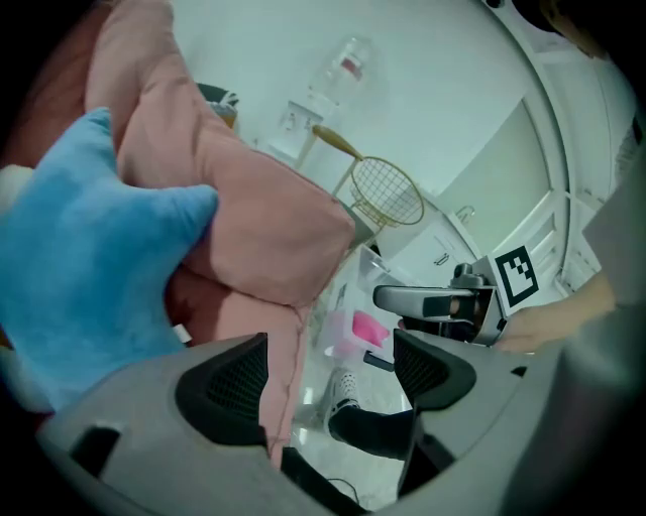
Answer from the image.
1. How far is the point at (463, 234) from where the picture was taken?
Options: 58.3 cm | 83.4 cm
83.4 cm
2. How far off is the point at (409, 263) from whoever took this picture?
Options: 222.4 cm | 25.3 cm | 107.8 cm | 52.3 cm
107.8 cm
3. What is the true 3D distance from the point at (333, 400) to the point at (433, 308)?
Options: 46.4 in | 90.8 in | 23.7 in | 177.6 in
23.7 in
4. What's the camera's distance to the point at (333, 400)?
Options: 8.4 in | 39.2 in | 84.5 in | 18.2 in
18.2 in
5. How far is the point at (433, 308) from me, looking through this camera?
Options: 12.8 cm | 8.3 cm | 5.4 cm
12.8 cm
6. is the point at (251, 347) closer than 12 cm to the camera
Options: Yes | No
Yes
